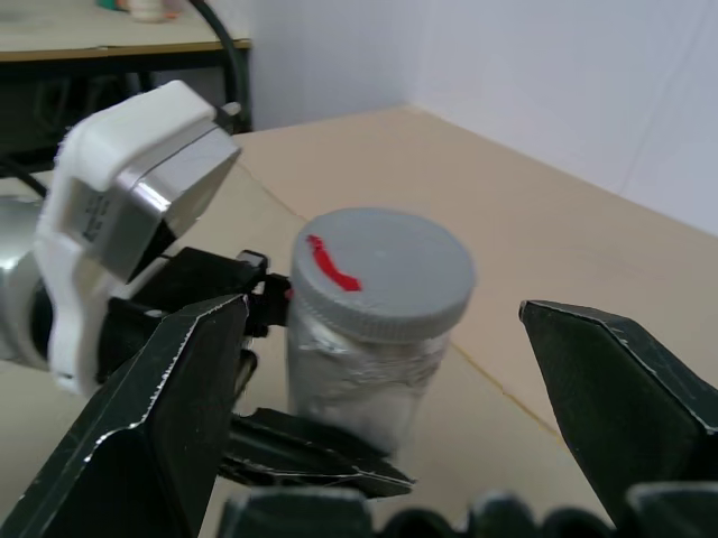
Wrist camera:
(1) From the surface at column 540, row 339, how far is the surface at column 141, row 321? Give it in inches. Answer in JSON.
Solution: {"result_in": 4.3}
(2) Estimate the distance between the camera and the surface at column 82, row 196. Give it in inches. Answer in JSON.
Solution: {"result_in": 4.0}
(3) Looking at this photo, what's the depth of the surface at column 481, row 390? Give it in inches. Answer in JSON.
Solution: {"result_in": 12.0}
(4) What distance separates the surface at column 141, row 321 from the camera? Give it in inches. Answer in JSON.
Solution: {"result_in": 5.2}
